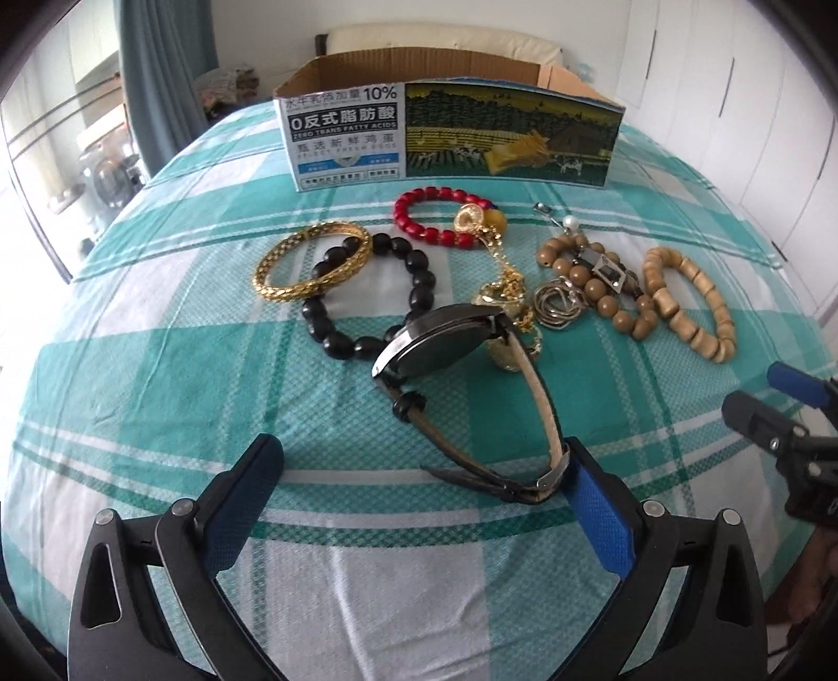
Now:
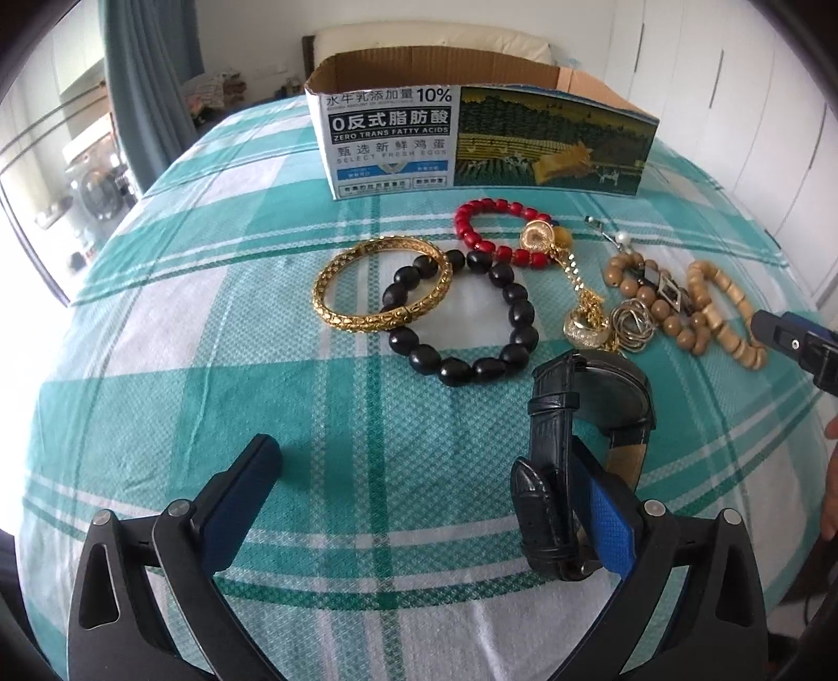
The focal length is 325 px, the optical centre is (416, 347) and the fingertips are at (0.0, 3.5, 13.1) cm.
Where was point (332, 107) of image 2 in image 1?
[290, 109]
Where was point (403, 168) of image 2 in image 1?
[357, 162]
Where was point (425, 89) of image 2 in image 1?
[371, 88]
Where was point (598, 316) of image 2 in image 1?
[515, 292]
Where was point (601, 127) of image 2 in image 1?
[556, 115]
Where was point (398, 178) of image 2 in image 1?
[353, 171]
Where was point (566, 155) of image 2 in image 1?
[521, 144]
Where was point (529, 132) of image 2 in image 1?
[478, 123]
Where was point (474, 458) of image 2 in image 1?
[354, 412]
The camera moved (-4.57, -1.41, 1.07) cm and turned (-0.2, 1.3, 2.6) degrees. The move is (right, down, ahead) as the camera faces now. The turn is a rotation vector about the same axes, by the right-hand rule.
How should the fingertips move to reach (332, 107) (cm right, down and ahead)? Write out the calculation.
Same point in image 1: (290, 109)
Lens distortion: too large to triangulate
Depth by eye ≈ 14.9 cm
Right of the camera ≈ -5.0 cm
Down from the camera ≈ -14.3 cm
Offset = (right, down, depth) - fingertips = (-5.0, -14.3, 14.9) - (0.0, 3.5, 13.1) = (-5.0, -17.8, 1.8) cm
Is that point where the fingertips would close? no
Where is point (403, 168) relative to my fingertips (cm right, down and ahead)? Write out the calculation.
Same point in image 1: (357, 162)
Lens distortion: too large to triangulate
Depth by eye ≈ 19.5 cm
Right of the camera ≈ -0.9 cm
Down from the camera ≈ -12.0 cm
Offset = (right, down, depth) - fingertips = (-0.9, -12.0, 19.5) - (0.0, 3.5, 13.1) = (-0.9, -15.5, 6.4) cm
Is that point where the fingertips would close? no
